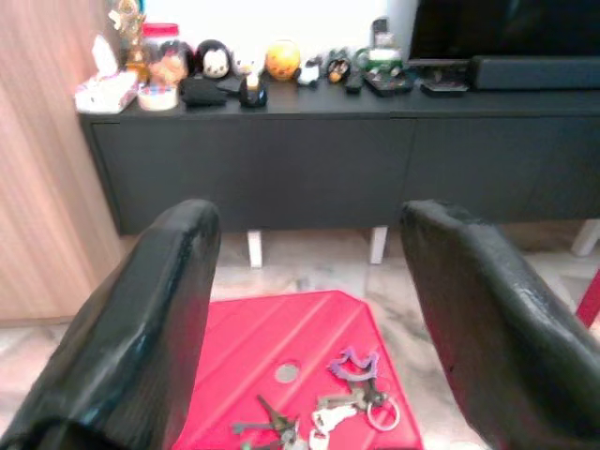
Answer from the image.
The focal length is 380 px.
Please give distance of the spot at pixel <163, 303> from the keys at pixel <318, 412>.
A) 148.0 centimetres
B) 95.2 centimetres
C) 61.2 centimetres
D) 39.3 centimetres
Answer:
D)
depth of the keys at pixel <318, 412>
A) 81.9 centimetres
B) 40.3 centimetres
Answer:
B)
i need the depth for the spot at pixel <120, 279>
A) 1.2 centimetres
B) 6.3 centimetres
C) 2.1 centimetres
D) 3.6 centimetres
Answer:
B)
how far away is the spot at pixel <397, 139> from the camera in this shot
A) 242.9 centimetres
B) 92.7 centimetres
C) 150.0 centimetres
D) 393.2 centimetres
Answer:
B)
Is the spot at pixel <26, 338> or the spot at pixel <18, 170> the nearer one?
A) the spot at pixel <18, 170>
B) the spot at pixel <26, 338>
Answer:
A)
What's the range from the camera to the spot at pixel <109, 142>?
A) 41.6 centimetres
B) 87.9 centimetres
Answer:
B)
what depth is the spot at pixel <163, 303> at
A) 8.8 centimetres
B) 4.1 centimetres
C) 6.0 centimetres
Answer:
C)
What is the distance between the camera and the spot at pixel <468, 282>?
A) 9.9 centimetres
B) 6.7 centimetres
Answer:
B)
